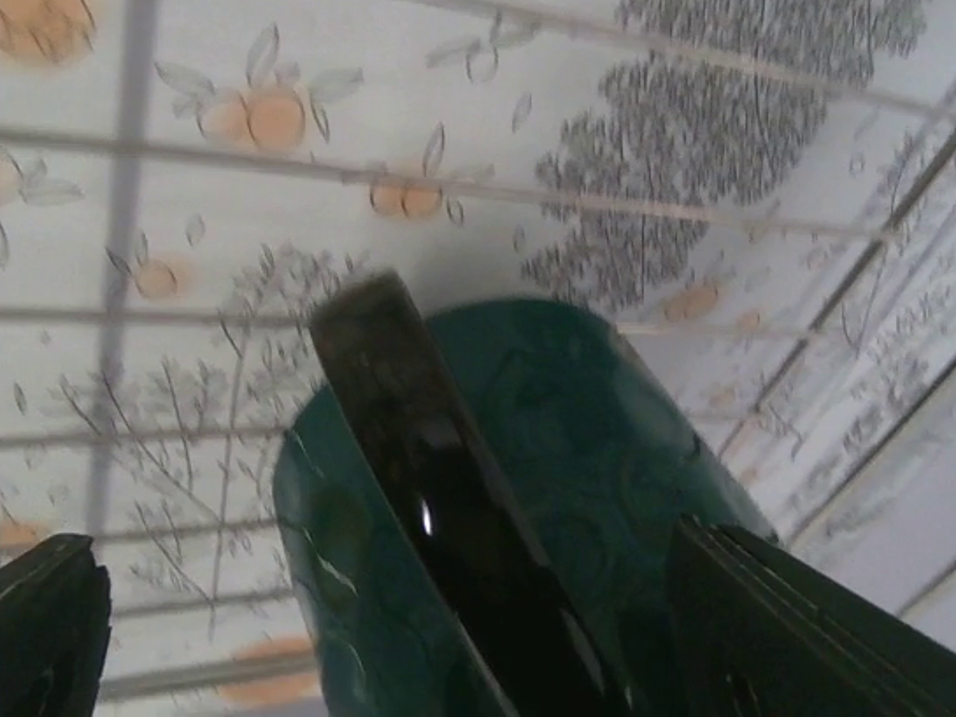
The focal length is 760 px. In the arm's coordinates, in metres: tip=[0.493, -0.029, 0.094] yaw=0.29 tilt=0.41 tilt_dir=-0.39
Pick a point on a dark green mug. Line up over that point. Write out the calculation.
Dark green mug: at (606, 437)
Where the gripper would land: (274, 222)
Gap right in the image ~ 0.047 m
Gap up in the image ~ -0.020 m
Image right, in the arm's axes = (cos(yaw), sin(yaw)) = (cos(0.29), sin(0.29)) = (0.958, 0.286)
Image up, in the arm's axes = (-sin(yaw), cos(yaw)) = (-0.286, 0.958)
Move = gap right * image right + gap up * image up = 0.047 * (0.958, 0.286) + (-0.020) * (-0.286, 0.958) = (0.051, -0.006) m
New position = tip + move = (0.493, -0.029) + (0.051, -0.006) = (0.544, -0.035) m
Length of the move = sqrt(0.051**2 + (-0.006)**2) = 0.051 m
Lined up before the move (within 0.02 m)? 0.051 >= 0.02, so no
